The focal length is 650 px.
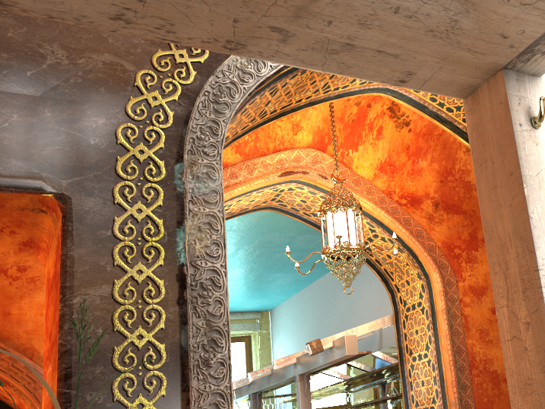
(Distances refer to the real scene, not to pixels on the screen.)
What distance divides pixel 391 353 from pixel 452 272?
2.39 meters

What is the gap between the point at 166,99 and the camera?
416 centimetres

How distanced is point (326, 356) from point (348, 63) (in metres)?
7.20

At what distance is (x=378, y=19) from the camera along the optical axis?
76.9 inches

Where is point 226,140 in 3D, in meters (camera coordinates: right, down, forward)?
(-0.33, -0.48, 5.18)

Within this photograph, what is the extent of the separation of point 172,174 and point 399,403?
7023mm

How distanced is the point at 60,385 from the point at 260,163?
4.59 m

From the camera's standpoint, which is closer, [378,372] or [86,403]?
[86,403]

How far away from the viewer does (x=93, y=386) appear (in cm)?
348

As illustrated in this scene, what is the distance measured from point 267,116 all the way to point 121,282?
2179 mm

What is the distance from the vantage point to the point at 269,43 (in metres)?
2.07

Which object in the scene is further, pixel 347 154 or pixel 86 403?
pixel 347 154

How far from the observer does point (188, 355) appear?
12.0 feet

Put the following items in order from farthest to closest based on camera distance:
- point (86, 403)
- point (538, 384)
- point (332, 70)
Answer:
point (86, 403) → point (332, 70) → point (538, 384)

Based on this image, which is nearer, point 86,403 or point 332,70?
point 332,70

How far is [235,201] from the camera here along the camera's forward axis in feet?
26.3

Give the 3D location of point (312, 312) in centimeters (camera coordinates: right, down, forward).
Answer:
(81, 217, 1327)

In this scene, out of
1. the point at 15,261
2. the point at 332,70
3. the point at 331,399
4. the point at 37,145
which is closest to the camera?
the point at 332,70

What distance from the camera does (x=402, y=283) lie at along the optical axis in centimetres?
879

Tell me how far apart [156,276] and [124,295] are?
18 cm

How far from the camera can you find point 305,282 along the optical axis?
13.3m

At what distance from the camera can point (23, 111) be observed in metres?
3.88

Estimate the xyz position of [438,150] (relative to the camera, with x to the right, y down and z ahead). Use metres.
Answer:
(2.16, -0.75, 8.56)
